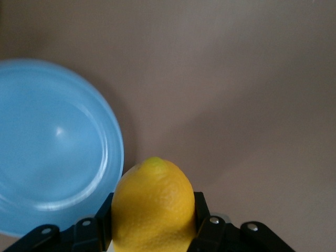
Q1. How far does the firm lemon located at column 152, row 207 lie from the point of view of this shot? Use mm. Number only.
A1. 113

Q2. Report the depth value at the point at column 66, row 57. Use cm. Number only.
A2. 23.0

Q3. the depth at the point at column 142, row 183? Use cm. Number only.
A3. 12.0

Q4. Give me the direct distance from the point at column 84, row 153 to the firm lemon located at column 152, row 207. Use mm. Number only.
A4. 152

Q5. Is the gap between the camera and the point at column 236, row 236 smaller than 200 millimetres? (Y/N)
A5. Y

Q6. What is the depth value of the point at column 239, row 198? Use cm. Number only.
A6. 27.2

